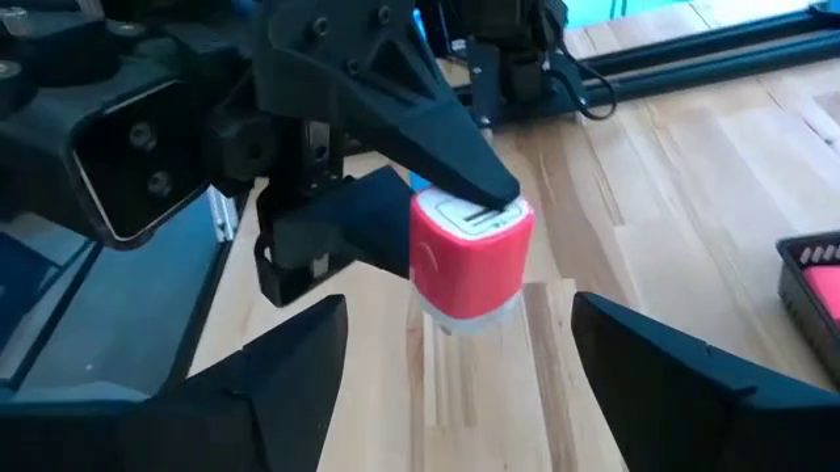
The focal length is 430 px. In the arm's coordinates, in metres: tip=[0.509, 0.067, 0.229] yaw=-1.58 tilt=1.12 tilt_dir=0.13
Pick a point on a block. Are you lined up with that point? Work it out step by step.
Block: pixel (469, 249)
Going straight down, the gripper lands at: (476, 325)
Gap right in the picture ≈ 0.003 m
Gap up in the picture ≈ 0.010 m
Picture right, in the arm's axes = (cos(yaw), sin(yaw)) = (cos(-1.58), sin(-1.58)) = (-0.009, -1.000)
Picture up, in the arm's axes = (-sin(yaw), cos(yaw)) = (1.000, -0.009)
Move = gap right · picture right + gap up · picture up = 0.003 · (-0.009, -1.000) + 0.010 · (1.000, -0.009) = (0.010, -0.003) m
Goal = tip + move = (0.509, 0.067) + (0.010, -0.003) = (0.519, 0.064) m
Distance to move = √(0.010² + (-0.003)²) = 0.010 m
Lined up (within 0.02 m)? 0.010 < 0.02, so yes
